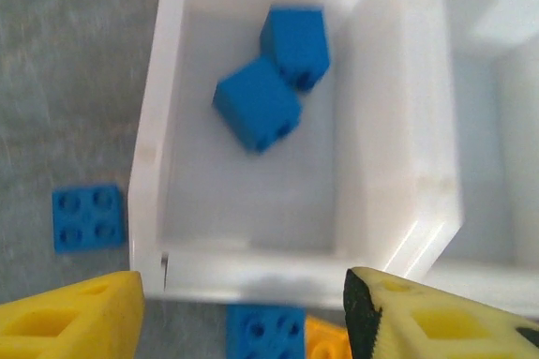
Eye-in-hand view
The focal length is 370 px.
To narrow the gap between the blue brick at column 87, row 212 and the blue lego at column 256, row 104 by nudging only the blue lego at column 256, row 104, which side of the blue lego at column 256, row 104 do you touch, left or right, in the camera's view?
A) left
B) right
B) right

Which side of the blue lego at column 256, row 104 needs a block so the blue brick at column 87, row 212 can't slide sideways into it, left or right, from the camera's view?
A) right
B) left
B) left

With y growing downward, would a filter keeping objects whose y is smaller than the y of the blue lego at column 256, row 104 keep the blue brick at column 87, row 212?
A) no
B) yes
A) no

